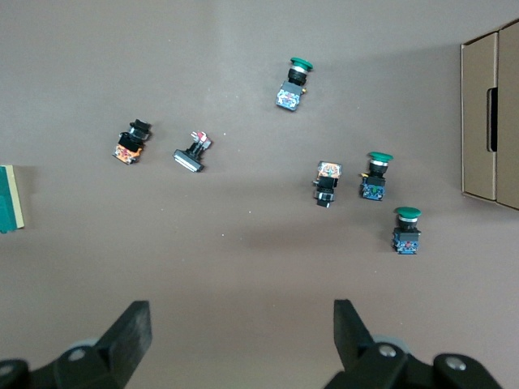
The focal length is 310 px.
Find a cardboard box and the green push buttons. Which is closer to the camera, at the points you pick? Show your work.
Cardboard box: pixel (490, 113), depth ~ 45.4 cm
Green push buttons: pixel (376, 176), depth ~ 53.2 cm
Depths: 45.4 < 53.2
Closer to the camera: cardboard box
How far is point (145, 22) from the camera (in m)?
0.524
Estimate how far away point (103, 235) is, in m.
0.605
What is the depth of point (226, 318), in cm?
62.4
